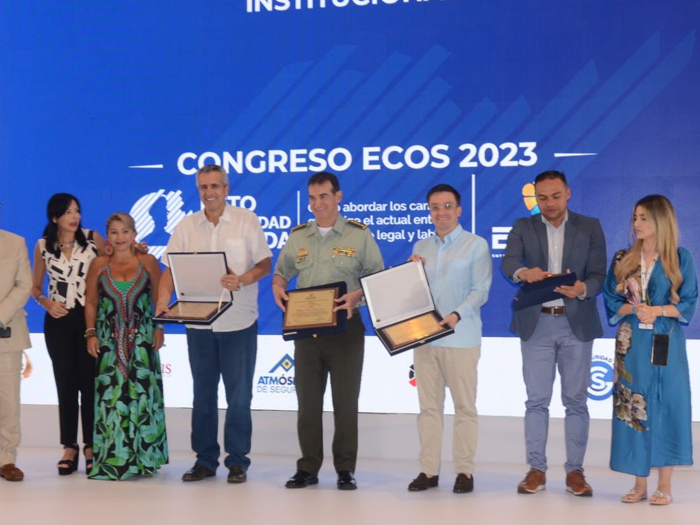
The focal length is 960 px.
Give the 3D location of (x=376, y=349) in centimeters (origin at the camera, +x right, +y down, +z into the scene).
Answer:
(17, 56, 616)

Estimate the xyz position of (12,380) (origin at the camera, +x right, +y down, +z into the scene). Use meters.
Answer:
(-1.89, 0.66, 5.37)

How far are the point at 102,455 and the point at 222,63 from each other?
271 centimetres

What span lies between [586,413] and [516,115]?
6.52ft

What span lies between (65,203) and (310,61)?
1868 millimetres

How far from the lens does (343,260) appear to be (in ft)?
16.7

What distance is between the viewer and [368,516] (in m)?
4.33

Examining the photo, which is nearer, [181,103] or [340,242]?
[340,242]

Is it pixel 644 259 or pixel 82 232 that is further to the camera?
pixel 82 232

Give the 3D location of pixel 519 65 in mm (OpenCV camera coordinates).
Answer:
(1054, -1227, 5924)

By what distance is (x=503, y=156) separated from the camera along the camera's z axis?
5.94 meters

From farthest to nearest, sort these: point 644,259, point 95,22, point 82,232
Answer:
1. point 95,22
2. point 82,232
3. point 644,259

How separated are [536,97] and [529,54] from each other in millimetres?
275

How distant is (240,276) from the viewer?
205 inches

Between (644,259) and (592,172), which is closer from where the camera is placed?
(644,259)

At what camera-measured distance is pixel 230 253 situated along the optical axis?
531cm

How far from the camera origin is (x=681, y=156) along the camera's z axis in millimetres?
5680

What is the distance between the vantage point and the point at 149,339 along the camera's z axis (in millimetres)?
5285

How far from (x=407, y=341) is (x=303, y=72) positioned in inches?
92.4

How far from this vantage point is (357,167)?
6.19 metres

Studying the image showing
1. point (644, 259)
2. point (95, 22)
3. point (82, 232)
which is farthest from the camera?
point (95, 22)

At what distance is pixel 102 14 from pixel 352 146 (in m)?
2.03

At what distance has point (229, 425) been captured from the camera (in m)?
5.29
